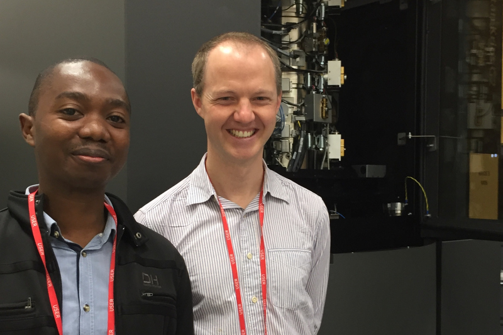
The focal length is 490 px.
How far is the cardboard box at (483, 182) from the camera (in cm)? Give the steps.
Opposite edges: (484, 153), (483, 219)
Real size ≈ 38.4 cm
Size in the image = √((484 - 483)² + (219 - 153)²) = 66 px
Distance = focal length · real size / size in the image = 490 · 38.4 / 66 = 285.1 cm
